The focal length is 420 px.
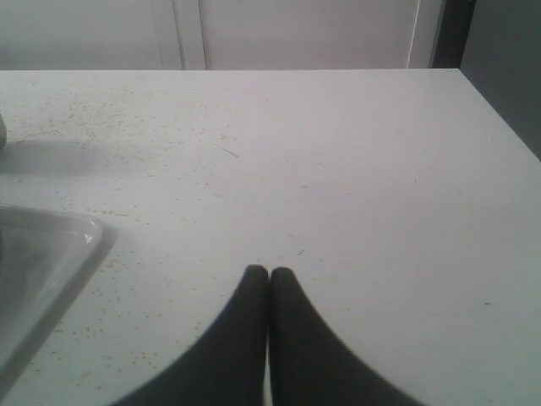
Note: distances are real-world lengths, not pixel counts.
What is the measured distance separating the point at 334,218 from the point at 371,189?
0.059 metres

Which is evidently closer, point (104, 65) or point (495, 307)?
point (495, 307)

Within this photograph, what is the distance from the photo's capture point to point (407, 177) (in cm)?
43.1

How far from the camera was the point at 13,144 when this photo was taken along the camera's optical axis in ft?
1.696

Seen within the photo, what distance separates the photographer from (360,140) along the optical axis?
49.3 cm

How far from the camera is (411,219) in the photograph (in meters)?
0.378

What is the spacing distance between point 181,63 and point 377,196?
51.3cm

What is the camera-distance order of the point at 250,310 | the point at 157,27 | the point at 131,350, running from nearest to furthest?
1. the point at 250,310
2. the point at 131,350
3. the point at 157,27

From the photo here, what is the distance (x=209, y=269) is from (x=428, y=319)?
0.551 ft

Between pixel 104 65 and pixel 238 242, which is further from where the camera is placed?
pixel 104 65

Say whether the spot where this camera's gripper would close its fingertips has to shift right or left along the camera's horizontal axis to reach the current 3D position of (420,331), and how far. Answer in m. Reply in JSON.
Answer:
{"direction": "right", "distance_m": 0.104}

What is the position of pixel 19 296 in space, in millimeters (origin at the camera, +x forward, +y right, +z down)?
(324, -193, 87)

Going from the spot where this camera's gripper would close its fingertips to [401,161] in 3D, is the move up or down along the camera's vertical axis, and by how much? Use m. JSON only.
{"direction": "up", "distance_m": 0.055}

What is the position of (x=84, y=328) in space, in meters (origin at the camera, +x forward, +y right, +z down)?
(0.300, -0.132, 0.103)

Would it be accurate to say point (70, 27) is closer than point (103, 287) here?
No

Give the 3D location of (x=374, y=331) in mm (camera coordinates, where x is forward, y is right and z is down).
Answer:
(287, 72, 102)

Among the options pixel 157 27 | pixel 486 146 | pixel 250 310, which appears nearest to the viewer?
pixel 250 310

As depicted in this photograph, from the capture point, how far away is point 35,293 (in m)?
0.326

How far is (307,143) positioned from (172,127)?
0.585ft

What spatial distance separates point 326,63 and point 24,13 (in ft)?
1.789

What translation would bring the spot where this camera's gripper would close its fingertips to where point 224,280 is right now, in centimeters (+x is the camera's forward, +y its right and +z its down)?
(20.9, -3.5, 4.5)

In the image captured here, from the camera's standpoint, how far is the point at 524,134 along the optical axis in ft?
1.576

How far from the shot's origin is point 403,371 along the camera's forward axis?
263 millimetres

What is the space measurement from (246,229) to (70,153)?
0.255 meters

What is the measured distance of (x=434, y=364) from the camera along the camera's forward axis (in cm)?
26.7

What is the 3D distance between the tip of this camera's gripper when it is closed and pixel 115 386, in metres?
0.197

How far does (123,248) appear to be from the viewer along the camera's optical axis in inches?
14.30
